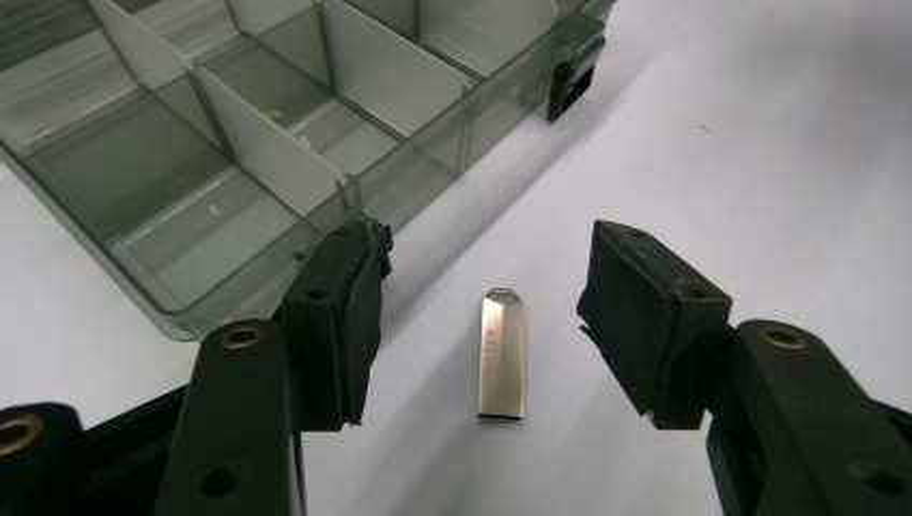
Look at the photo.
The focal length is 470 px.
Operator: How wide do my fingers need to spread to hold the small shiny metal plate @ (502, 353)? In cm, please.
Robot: Around 1.2 cm across.
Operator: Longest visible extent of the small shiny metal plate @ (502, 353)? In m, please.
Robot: I'd guess 0.037 m.
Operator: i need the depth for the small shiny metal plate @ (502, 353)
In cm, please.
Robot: Looks like 13.4 cm.
